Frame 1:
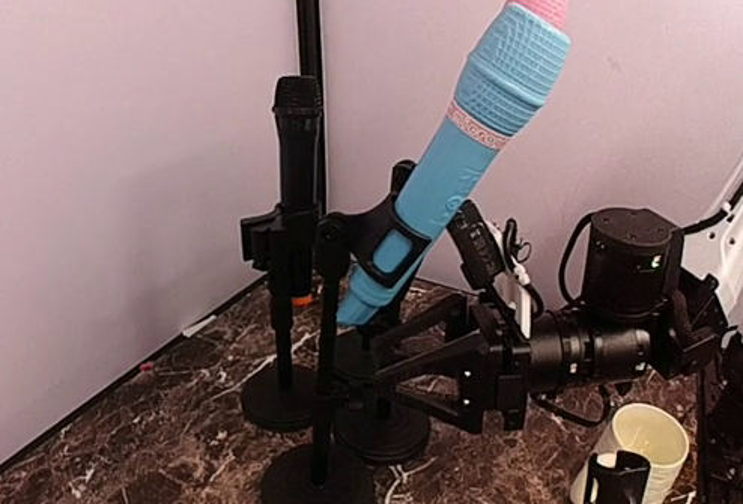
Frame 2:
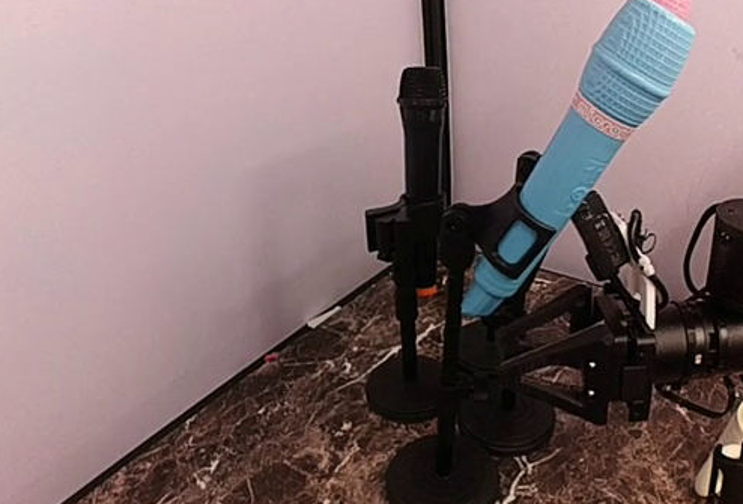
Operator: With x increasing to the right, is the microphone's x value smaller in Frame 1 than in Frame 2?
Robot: Yes.
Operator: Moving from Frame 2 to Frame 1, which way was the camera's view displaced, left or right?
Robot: Right.
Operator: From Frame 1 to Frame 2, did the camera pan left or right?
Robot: Left.
